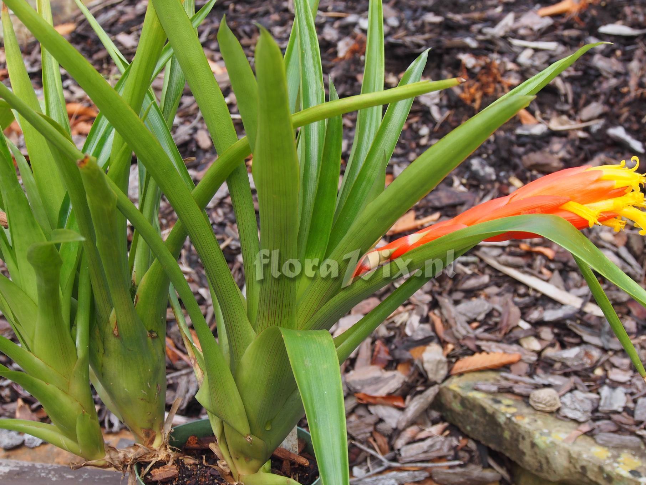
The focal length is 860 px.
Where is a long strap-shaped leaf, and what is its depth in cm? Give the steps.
Pixel: (211, 353)
Edge pixels: (0, 88), (259, 453)
Span in pixels = sqrt((259 - 0)**2 + (453 - 88)**2) = 448 px
Physical span ~ 36.0 cm
Depth = focal length * physical span / span in pixels = 860 * 36.0 / 448 = 69.1 cm
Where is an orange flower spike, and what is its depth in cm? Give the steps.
Pixel: (553, 199)
Edge pixels: (354, 272), (645, 182)
Span in pixels = sqrt((645 - 354)**2 + (272 - 182)**2) = 305 px
Physical span ~ 22.8 cm
Depth = focal length * physical span / span in pixels = 860 * 22.8 / 305 = 64.3 cm
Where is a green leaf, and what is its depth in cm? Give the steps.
Pixel: (299, 120)
Edge pixels: (167, 238), (453, 78)
Span in pixels = sqrt((453 - 167)**2 + (238 - 78)**2) = 328 px
Physical span ~ 24.1 cm
Depth = focal length * physical span / span in pixels = 860 * 24.1 / 328 = 63.2 cm
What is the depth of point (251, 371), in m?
0.705
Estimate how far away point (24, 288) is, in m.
0.731
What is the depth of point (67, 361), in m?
0.732
